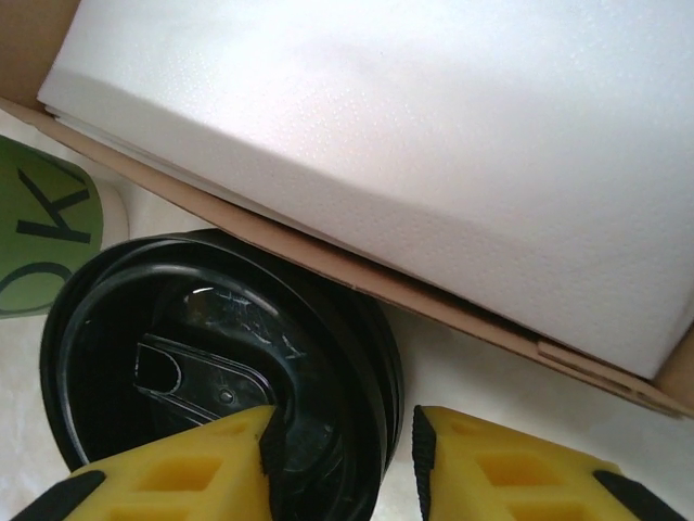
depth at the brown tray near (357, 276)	8.4 centimeters
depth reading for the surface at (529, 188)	8.3 centimeters
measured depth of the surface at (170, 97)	12.8 centimeters
